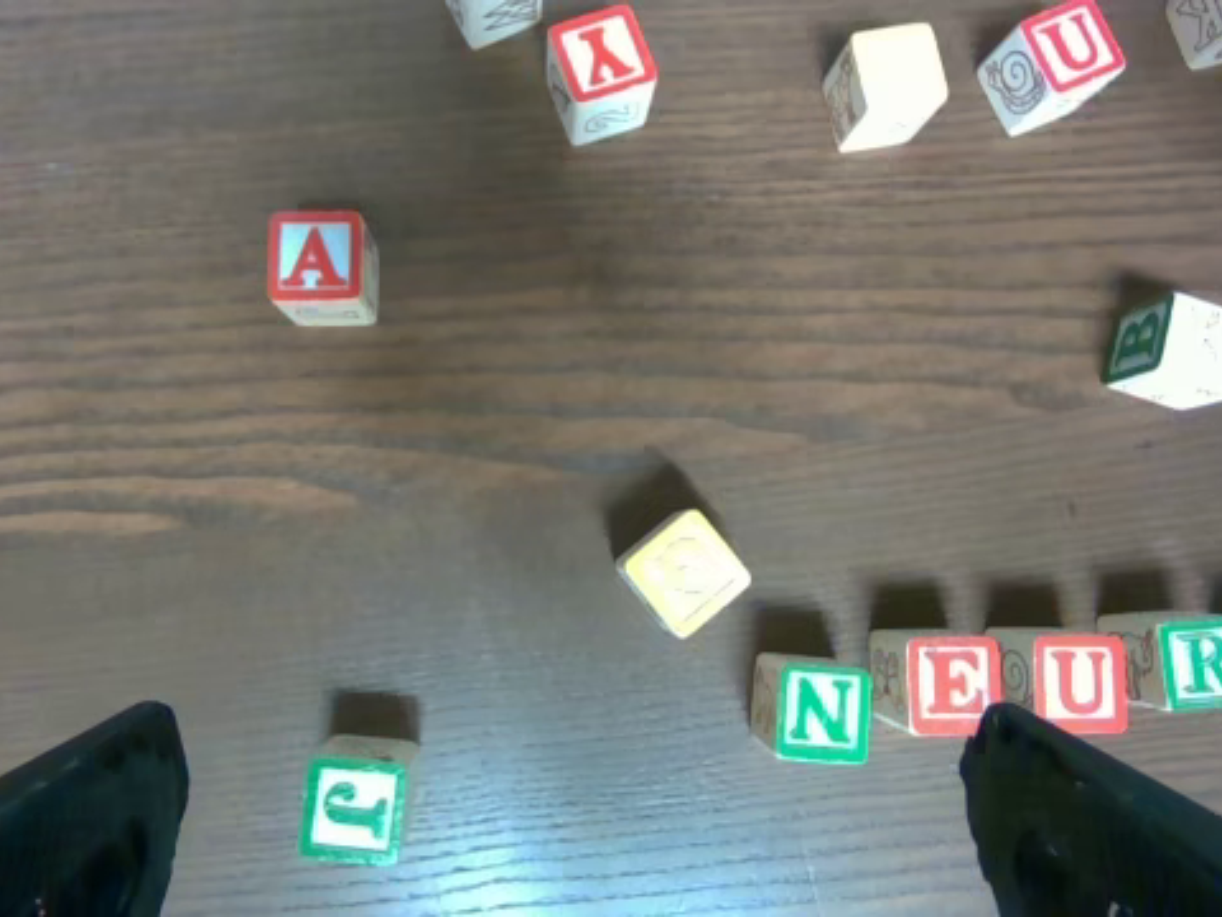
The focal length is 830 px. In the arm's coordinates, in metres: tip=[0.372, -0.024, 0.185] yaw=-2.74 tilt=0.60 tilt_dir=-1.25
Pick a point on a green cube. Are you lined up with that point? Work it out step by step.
Green cube: pixel (1210, 683)
Spot straight below the gripper: (530, 637)
Gap right in the picture ~ 0.214 m
Gap up in the picture ~ -0.010 m
Picture right, in the arm's axes = (cos(yaw), sin(yaw)) = (cos(-2.74), sin(-2.74)) = (-0.920, -0.391)
Picture up, in the arm's axes = (-sin(yaw), cos(yaw)) = (0.391, -0.920)
Move = gap right * picture right + gap up * picture up = 0.214 * (-0.920, -0.391) + (-0.010) * (0.391, -0.920) = (-0.201, -0.074) m
New position = tip + move = (0.372, -0.024) + (-0.201, -0.074) = (0.171, -0.098) m
Distance to move = sqrt((-0.201)**2 + (-0.074)**2) = 0.214 m
Lined up (within 0.02 m)? 0.214 >= 0.02, so no
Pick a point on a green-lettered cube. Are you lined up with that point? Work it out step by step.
Green-lettered cube: pixel (355, 806)
Spot straight below the gripper: (530, 637)
Gap right in the picture ~ -0.052 m
Gap up in the picture ~ -0.048 m
Picture right, in the arm's axes = (cos(yaw), sin(yaw)) = (cos(-2.74), sin(-2.74)) = (-0.920, -0.391)
Picture up, in the arm's axes = (-sin(yaw), cos(yaw)) = (0.391, -0.920)
Move = gap right * picture right + gap up * picture up = -0.052 * (-0.920, -0.391) + (-0.048) * (0.391, -0.920) = (0.029, 0.064) m
New position = tip + move = (0.372, -0.024) + (0.029, 0.064) = (0.401, 0.040) m
Distance to move = sqrt(0.029**2 + 0.064**2) = 0.070 m
Lined up (within 0.02 m)? 0.070 >= 0.02, so no
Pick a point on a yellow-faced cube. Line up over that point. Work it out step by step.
Yellow-faced cube: pixel (683, 571)
Spot straight below the gripper: (530, 637)
Gap right in the picture ~ 0.047 m
Gap up in the picture ~ 0.023 m
Picture right, in the arm's axes = (cos(yaw), sin(yaw)) = (cos(-2.74), sin(-2.74)) = (-0.920, -0.391)
Picture up, in the arm's axes = (-sin(yaw), cos(yaw)) = (0.391, -0.920)
Move = gap right * picture right + gap up * picture up = 0.047 * (-0.920, -0.391) + 0.023 * (0.391, -0.920) = (-0.034, -0.040) m
New position = tip + move = (0.372, -0.024) + (-0.034, -0.040) = (0.338, -0.064) m
Distance to move = sqrt((-0.034)**2 + (-0.040)**2) = 0.052 m
Lined up to begin with (within 0.02 m)? 0.052 >= 0.02, so no
